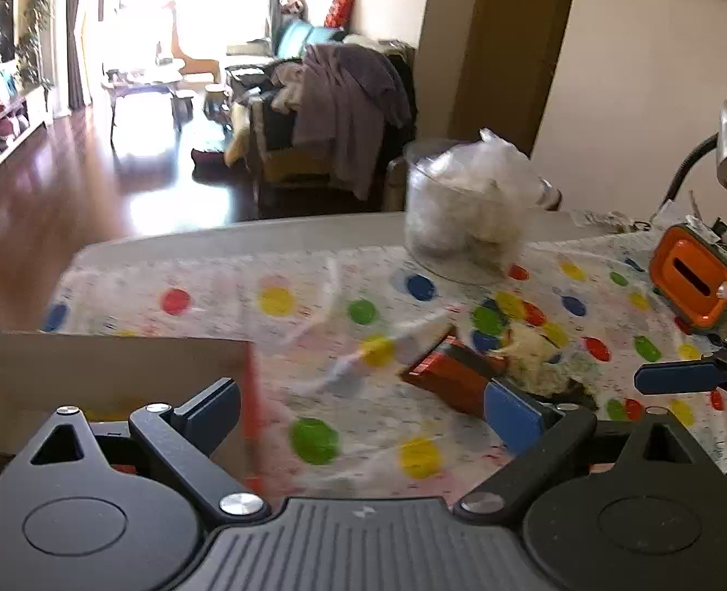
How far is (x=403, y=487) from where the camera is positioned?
1.112ft

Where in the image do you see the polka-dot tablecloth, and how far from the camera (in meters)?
(313, 303), 0.512 meters

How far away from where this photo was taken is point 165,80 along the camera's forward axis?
2717mm

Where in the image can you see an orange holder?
(698, 281)

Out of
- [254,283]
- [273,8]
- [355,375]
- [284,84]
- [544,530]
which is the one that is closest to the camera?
[544,530]

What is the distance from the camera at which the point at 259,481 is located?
32.4 centimetres

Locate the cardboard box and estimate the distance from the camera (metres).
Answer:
(93, 358), 0.293 metres

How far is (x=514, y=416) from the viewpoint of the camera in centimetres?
10.9

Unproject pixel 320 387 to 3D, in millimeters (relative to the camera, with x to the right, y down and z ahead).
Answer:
(-45, 94, 416)

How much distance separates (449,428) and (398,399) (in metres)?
0.06

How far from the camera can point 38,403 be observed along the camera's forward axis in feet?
1.01

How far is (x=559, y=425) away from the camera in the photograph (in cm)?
8.8

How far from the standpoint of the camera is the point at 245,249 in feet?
1.90

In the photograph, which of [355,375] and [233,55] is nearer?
[355,375]

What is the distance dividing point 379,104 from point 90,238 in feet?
5.36

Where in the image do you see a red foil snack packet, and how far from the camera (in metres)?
(453, 372), 0.400 metres

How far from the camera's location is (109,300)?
457 millimetres

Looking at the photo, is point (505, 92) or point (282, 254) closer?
point (282, 254)

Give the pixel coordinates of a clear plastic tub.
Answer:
[456,215]

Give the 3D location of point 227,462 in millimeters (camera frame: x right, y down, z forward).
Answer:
(-119, 147, 328)

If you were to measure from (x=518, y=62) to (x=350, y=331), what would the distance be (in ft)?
7.89

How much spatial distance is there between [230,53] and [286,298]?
4381 millimetres
